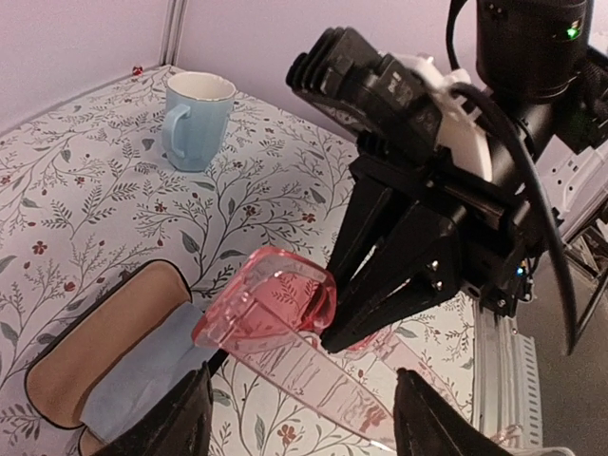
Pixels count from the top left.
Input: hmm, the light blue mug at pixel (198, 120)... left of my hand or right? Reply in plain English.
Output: For alignment with the light blue mug at pixel (198, 120), the direction of travel is left.
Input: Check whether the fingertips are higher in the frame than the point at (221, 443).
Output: Yes.
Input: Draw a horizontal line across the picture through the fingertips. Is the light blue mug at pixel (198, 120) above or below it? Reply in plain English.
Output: In the picture, the light blue mug at pixel (198, 120) is above the fingertips.
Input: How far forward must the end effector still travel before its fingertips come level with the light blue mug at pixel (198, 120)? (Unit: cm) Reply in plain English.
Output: Along the gripper's pointing direction, the light blue mug at pixel (198, 120) lies ahead of the fingertips by 28 centimetres.
